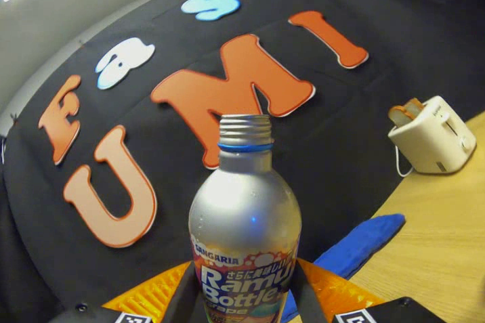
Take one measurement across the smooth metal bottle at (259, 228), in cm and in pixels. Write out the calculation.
True span ≈ 5.3 cm
Edges: (189, 228), (300, 228)
Span in the image = 300 − 189 = 111 px
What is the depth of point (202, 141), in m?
0.45
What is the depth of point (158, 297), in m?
0.09
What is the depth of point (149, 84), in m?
0.47
